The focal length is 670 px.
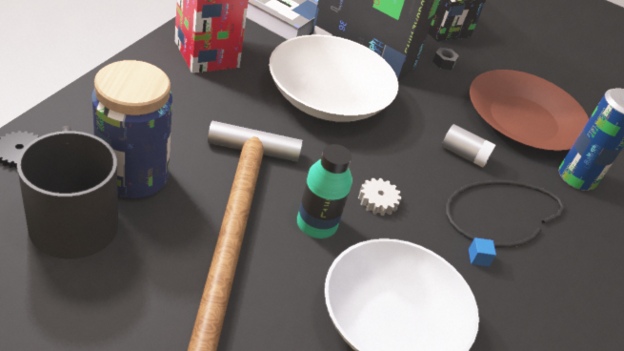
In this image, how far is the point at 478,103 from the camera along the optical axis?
3.123ft

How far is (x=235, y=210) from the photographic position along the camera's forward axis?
2.323ft

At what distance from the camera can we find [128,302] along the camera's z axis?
633 millimetres

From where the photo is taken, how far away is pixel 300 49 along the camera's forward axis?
3.085 ft

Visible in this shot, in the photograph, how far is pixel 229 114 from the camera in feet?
2.81

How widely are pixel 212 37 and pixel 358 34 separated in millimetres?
218

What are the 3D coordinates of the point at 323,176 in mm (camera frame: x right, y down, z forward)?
(12, 2, 684)

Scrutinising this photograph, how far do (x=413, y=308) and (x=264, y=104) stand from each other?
1.138ft

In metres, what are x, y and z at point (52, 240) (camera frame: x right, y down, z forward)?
(-0.246, 0.062, 0.637)

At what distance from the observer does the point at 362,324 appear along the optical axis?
0.66m

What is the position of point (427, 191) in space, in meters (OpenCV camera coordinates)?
(0.142, 0.019, 0.824)

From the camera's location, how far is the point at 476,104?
37.11 inches

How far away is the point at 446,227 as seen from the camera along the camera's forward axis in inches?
30.92

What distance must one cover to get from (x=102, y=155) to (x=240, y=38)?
0.30 m

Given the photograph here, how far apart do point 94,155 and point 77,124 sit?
0.14 meters

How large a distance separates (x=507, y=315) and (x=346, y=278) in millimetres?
180

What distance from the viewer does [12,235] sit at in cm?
66.3
